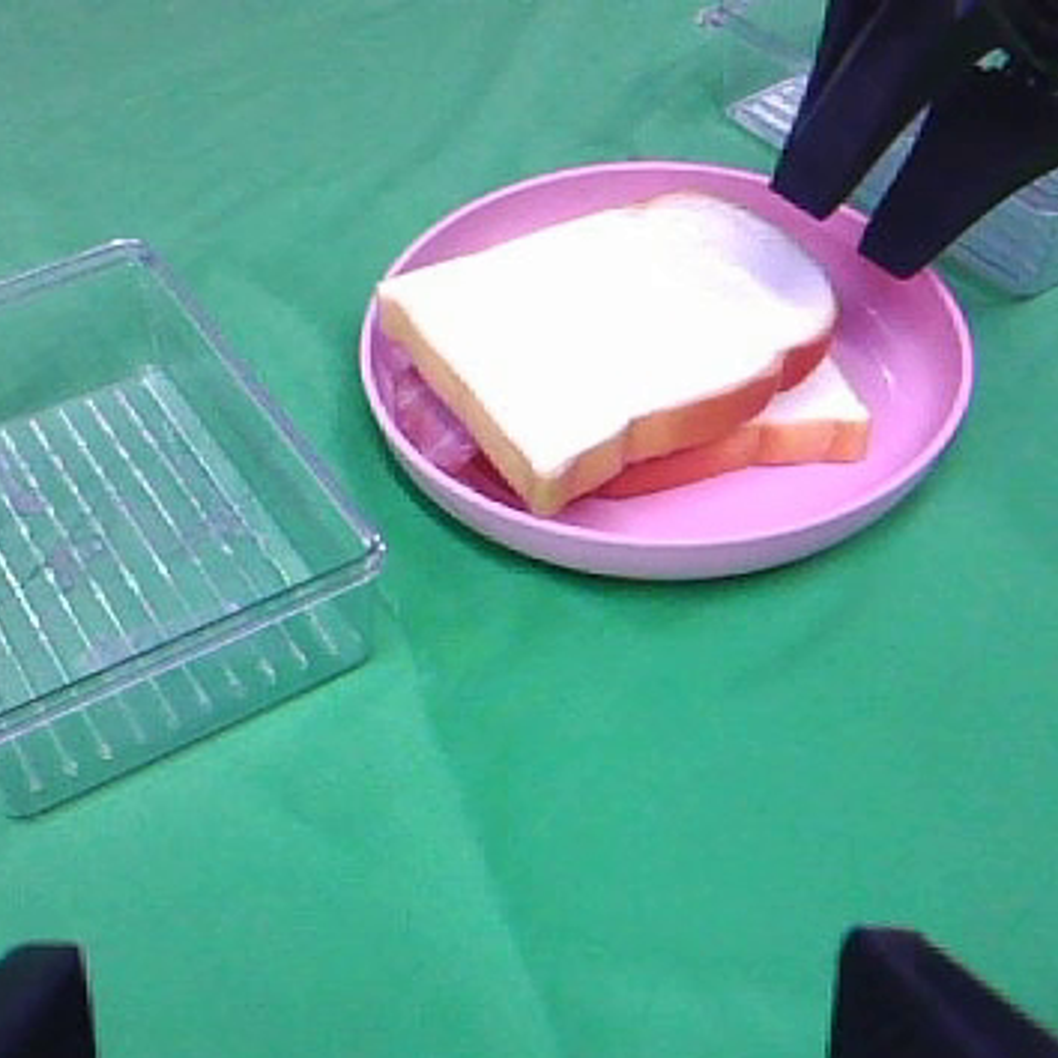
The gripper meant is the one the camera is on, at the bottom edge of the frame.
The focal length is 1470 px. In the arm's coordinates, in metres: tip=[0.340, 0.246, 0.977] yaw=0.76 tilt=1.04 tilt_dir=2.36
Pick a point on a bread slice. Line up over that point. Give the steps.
Bread slice: pixel (602, 342)
Spot straight below the gripper: below the image
Offset right in the image: about 0.046 m
Offset up in the image: about 0.331 m
Image right, in the arm's axes = (cos(yaw), sin(yaw)) = (cos(0.76), sin(0.76)) = (0.725, 0.689)
Image up, in the arm's axes = (-sin(yaw), cos(yaw)) = (-0.689, 0.725)
Move = offset right * image right + offset up * image up = 0.046 * (0.725, 0.689) + 0.331 * (-0.689, 0.725) = (-0.195, 0.272) m
Goal = tip + move = (0.340, 0.246) + (-0.195, 0.272) = (0.145, 0.518) m
Distance to move = sqrt((-0.195)^2 + 0.272^2) = 0.335 m
Lined up before moving (within 0.02 m)? 0.335 >= 0.02, so no
